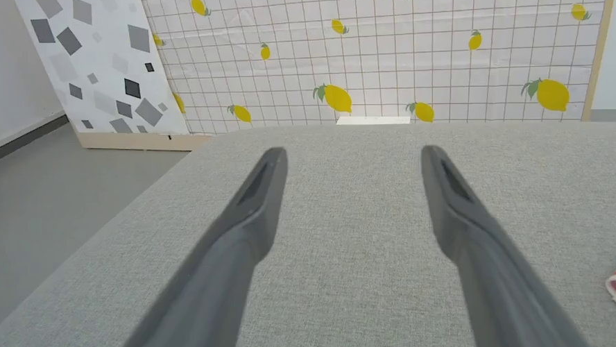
### So how far away from us is pixel [235, 100] in this picture? (Unit: cm) Roughly is fine. Just the number.
114

### From this vantage point, how far off is pixel [155, 100]? (Unit: cm) Roughly is fine. Just the number.
125

### Say which is more distant from the camera: pixel [416, 337] or pixel [429, 41].
pixel [429, 41]

